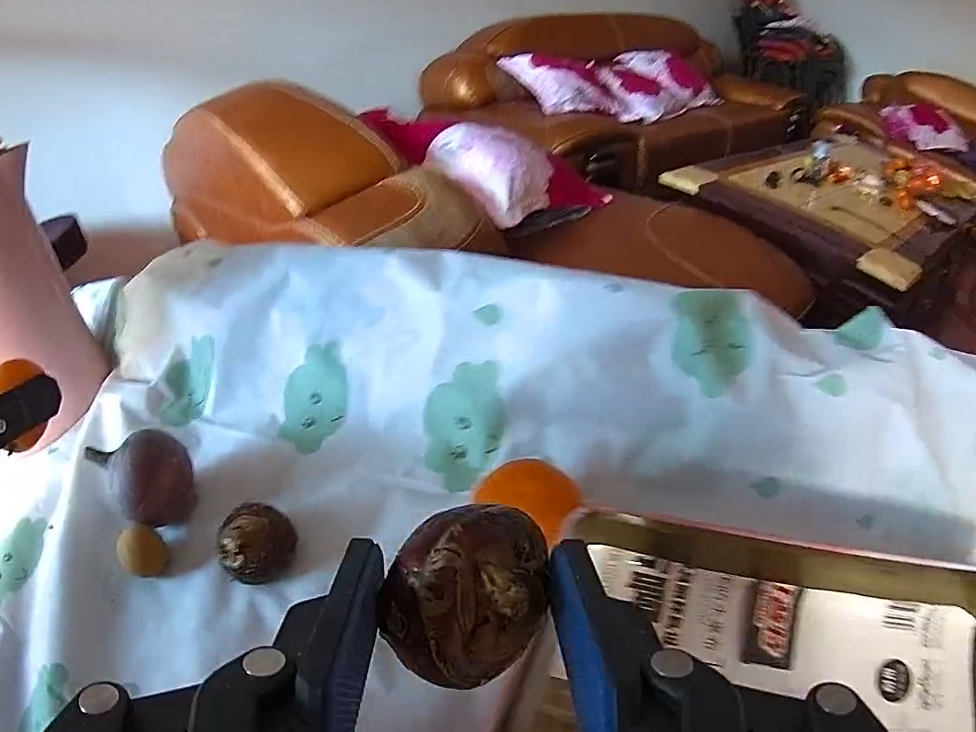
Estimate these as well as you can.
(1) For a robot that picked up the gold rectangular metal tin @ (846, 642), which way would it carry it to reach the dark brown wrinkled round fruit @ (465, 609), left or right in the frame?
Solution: Left.
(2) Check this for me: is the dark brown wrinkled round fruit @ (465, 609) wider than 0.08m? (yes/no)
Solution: No.
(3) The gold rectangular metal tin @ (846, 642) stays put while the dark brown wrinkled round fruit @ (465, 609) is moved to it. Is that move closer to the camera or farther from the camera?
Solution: Farther.
